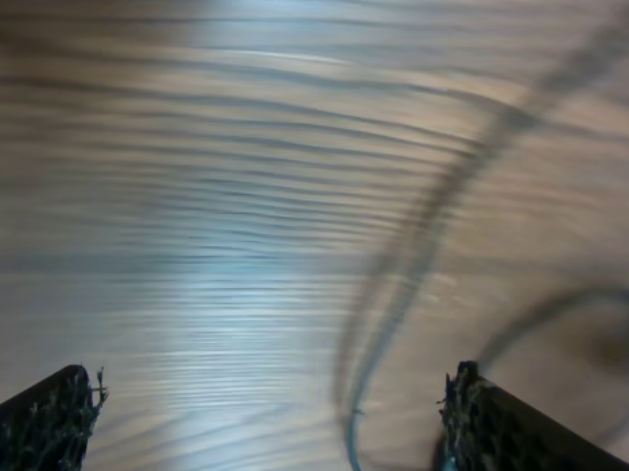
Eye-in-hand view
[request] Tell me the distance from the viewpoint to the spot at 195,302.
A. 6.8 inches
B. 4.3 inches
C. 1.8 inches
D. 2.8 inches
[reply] A
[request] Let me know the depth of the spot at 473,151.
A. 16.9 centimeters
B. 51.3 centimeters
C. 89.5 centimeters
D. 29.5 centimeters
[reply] A
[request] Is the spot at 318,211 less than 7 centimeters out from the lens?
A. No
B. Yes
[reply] A
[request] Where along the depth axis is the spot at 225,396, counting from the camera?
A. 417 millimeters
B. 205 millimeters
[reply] B
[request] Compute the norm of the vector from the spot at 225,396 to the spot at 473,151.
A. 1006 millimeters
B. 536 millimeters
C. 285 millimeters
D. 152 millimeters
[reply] D
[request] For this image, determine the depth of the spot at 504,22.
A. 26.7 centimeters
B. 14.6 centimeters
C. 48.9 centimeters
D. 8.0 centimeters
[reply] B
